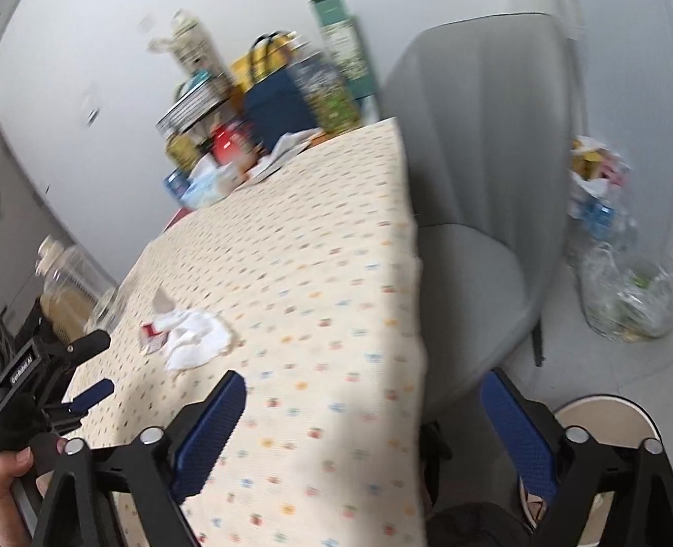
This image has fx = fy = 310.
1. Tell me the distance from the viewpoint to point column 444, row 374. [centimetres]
47.4 cm from the camera.
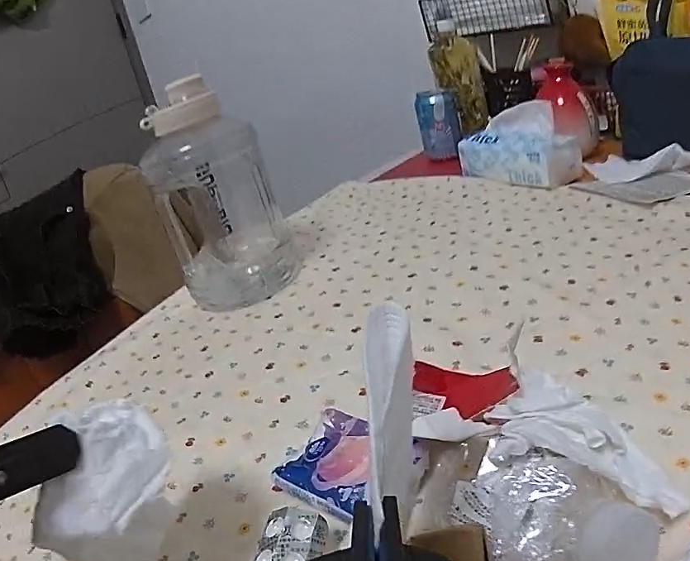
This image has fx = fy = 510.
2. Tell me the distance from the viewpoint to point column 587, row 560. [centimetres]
14.8 cm from the camera.
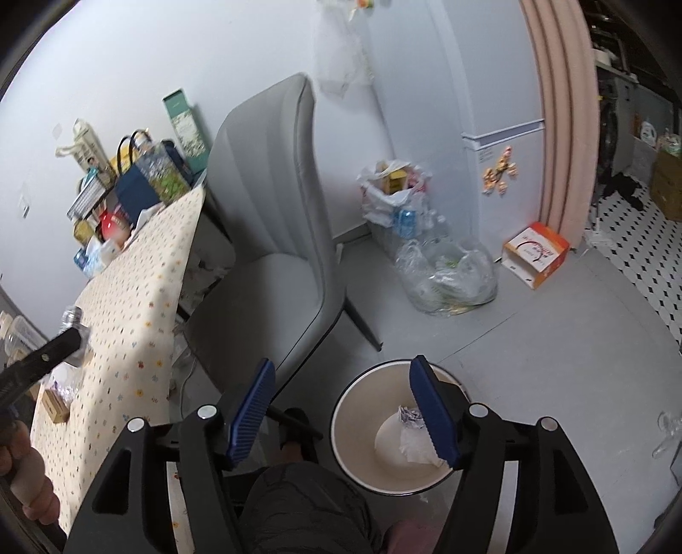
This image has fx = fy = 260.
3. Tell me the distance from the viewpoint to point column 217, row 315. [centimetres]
69.3 cm from the camera.
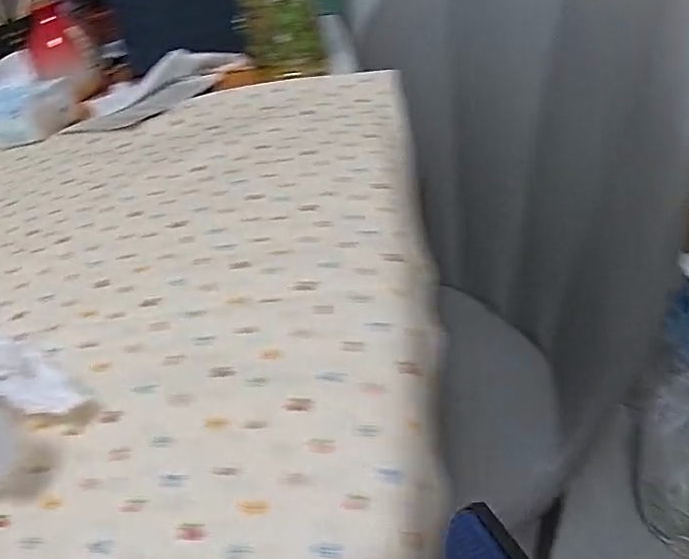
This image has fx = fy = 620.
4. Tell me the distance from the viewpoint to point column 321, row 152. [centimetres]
48.0 cm from the camera.
